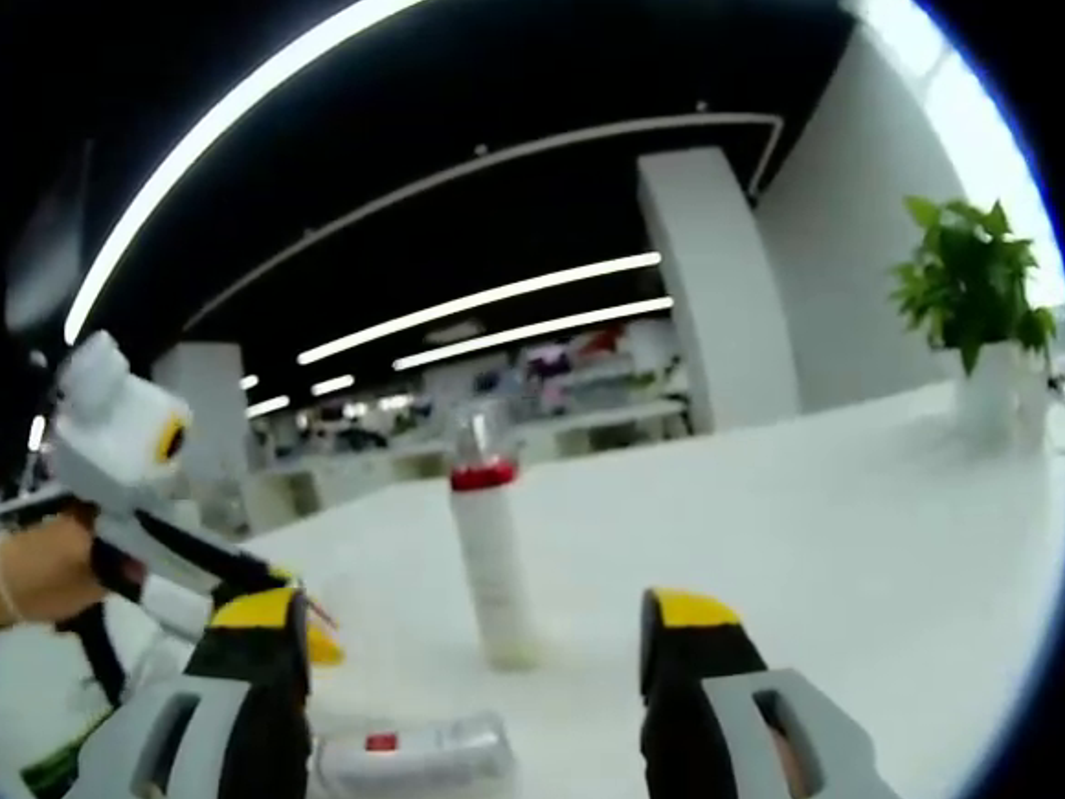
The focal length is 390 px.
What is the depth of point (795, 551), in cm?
23.3
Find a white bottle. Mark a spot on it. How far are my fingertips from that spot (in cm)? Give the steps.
Where the fingertips would meet: pixel (509, 581), depth ≈ 12.8 cm
White bottle: pixel (485, 471), depth ≈ 20.7 cm
Forward = object depth - fingertip depth = 20.7 - 12.8 = 7.9 cm
Right of the fingertips ≈ -0.7 cm
Down from the fingertips ≈ -2.9 cm
Distance = sqrt(forward^2 + right^2 + down^2) = sqrt(7.9^2 + (-0.7)^2 + (-2.9)^2) = 8.4 cm
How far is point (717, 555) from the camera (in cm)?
28.7
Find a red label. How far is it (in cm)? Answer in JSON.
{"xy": [382, 739], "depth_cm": 12.4}
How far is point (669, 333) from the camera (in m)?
4.285
